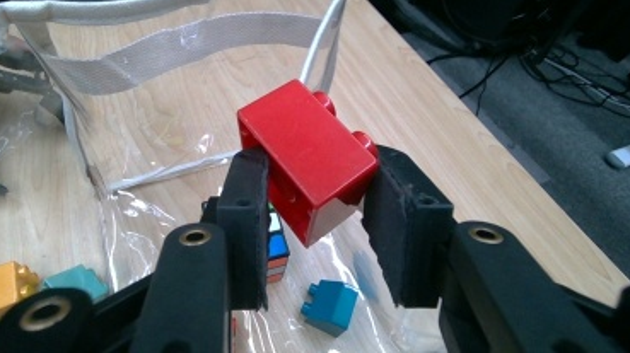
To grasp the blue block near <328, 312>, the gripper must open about 1.2 in.
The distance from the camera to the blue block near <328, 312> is 10.6 in.
